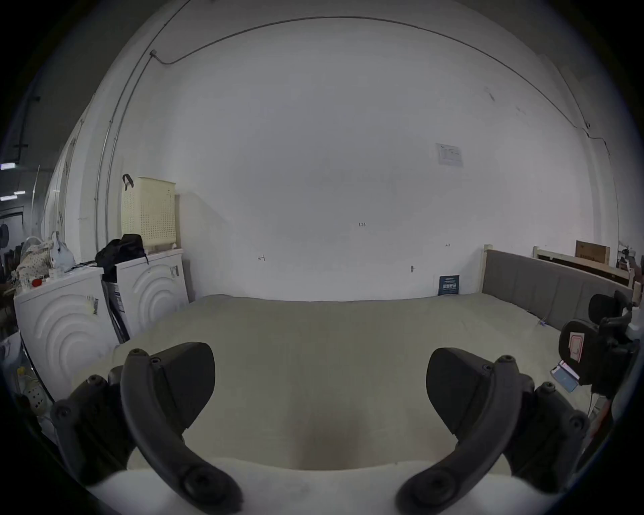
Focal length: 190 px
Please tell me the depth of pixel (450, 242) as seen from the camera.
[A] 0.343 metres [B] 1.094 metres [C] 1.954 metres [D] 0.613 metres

[B]

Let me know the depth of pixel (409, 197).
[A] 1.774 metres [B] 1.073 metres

[B]

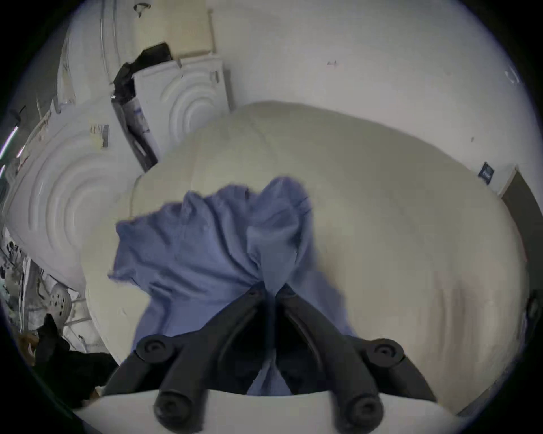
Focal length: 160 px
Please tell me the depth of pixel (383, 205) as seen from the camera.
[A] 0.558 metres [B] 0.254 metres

[B]

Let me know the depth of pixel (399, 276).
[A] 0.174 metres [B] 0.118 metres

[A]

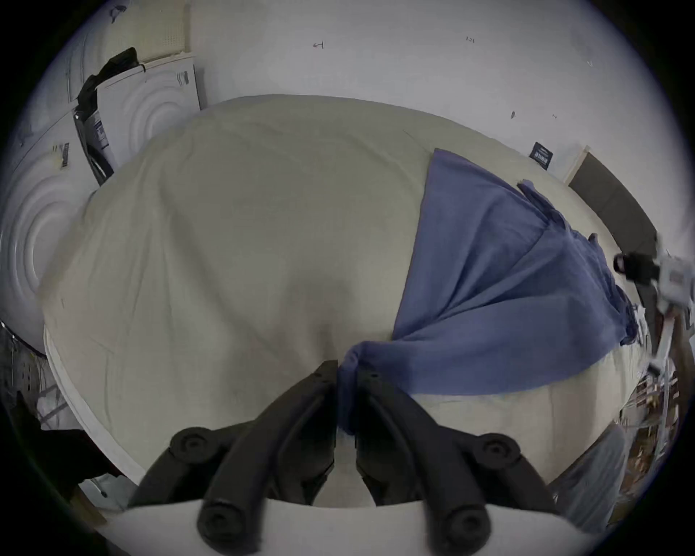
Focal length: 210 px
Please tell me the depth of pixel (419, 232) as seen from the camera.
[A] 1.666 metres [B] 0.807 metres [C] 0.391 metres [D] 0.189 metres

[D]

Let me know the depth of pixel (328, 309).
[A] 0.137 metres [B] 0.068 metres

[A]

